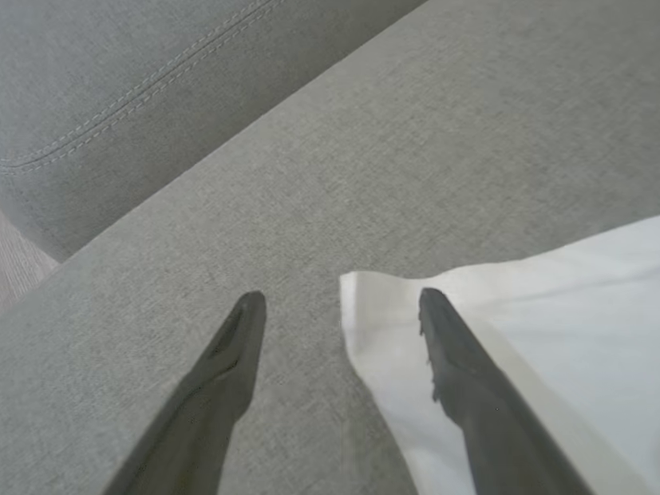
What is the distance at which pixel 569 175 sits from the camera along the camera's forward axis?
0.447 feet

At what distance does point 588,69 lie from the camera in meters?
0.153

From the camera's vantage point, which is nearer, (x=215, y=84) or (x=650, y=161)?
(x=650, y=161)

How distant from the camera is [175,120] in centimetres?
27.4

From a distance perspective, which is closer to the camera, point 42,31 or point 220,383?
point 220,383

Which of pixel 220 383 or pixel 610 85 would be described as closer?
pixel 220 383

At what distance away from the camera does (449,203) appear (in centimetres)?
14.3

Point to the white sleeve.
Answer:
[626, 298]

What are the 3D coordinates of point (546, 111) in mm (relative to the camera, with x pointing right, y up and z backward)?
(83, 52, -149)

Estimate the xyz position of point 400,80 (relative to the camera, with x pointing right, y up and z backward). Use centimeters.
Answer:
(3.1, 7.5, -17.7)

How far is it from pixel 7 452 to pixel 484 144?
0.218 m

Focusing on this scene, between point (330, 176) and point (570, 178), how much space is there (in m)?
0.088

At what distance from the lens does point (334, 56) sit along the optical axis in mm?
302

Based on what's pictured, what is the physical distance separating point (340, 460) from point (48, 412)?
0.382ft

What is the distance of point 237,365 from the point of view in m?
0.080

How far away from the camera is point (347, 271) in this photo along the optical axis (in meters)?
0.142

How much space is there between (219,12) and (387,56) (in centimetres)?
14.2

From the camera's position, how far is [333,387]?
0.413 ft
